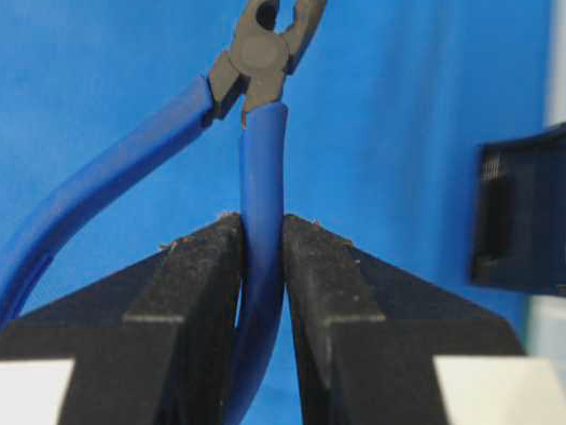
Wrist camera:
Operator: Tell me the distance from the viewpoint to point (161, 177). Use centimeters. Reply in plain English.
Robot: In camera coordinates, point (161, 177) has a depth of 25.4 cm.
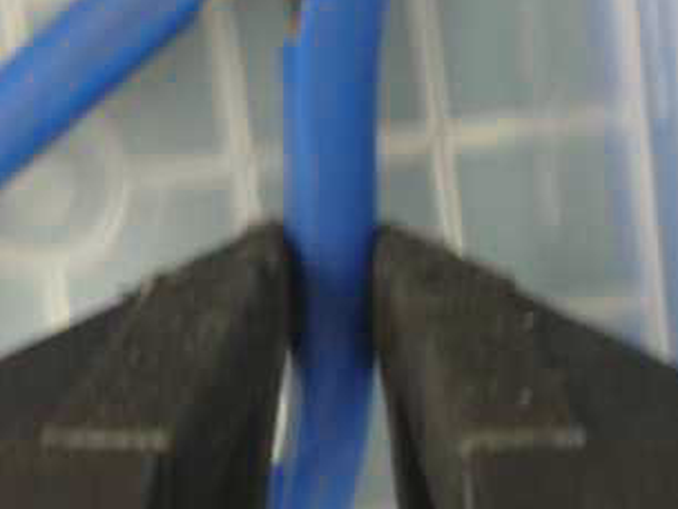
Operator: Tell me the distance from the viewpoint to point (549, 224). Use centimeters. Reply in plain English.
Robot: In camera coordinates, point (549, 224) has a depth of 19.0 cm.
